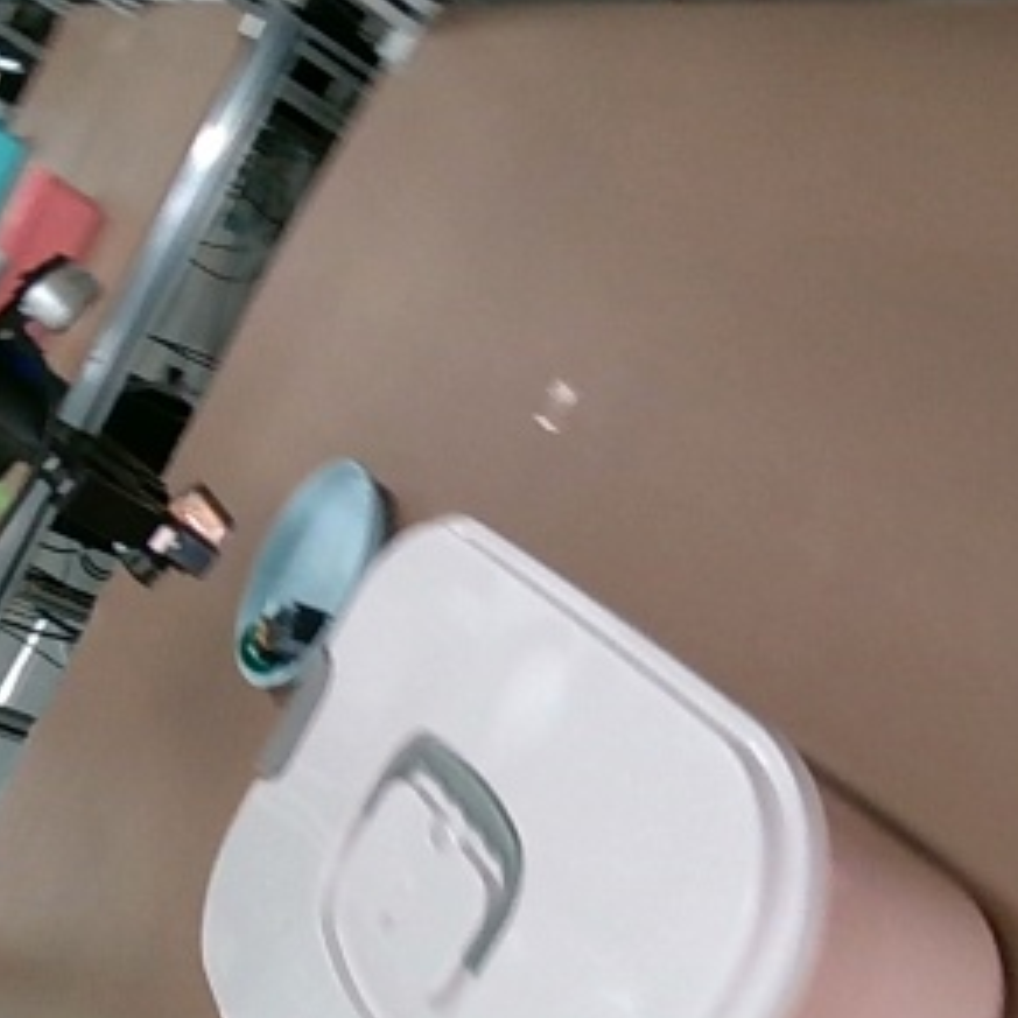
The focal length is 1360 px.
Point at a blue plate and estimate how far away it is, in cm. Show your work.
Location: (330, 529)
Opposite edges: (245, 675), (364, 469)
Apparent size = √((364 - 245)² + (675 - 469)²) = 238 px
True size ≈ 18.2 cm
Distance = focal length · true size / apparent size = 1360 · 18.2 / 238 = 104.0 cm
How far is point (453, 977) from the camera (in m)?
0.45
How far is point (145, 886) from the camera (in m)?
1.09
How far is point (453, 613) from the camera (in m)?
0.54
